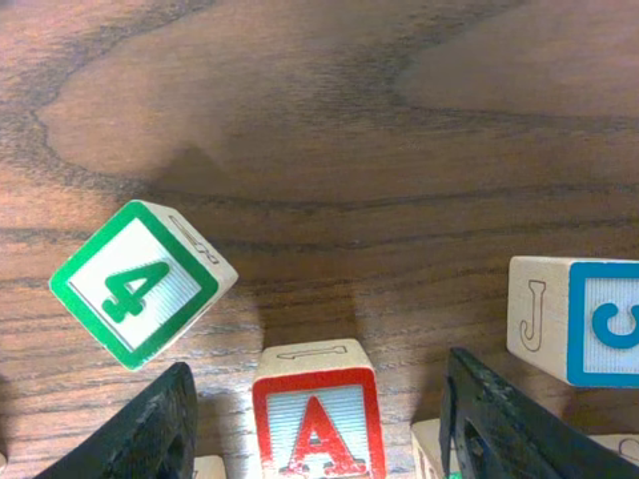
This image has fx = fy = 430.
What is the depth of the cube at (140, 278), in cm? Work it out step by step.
True span ≈ 3.1 cm
Endpoints: (97, 233), (188, 328)
Span in pixels = √((188 - 97)² + (328 - 233)²) = 132 px
Depth = focal length · true span / span in pixels = 430 · 3.1 / 132 = 10.1 cm
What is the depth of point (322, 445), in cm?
10.2
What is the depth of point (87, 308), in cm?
10.2
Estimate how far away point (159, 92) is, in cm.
13.4
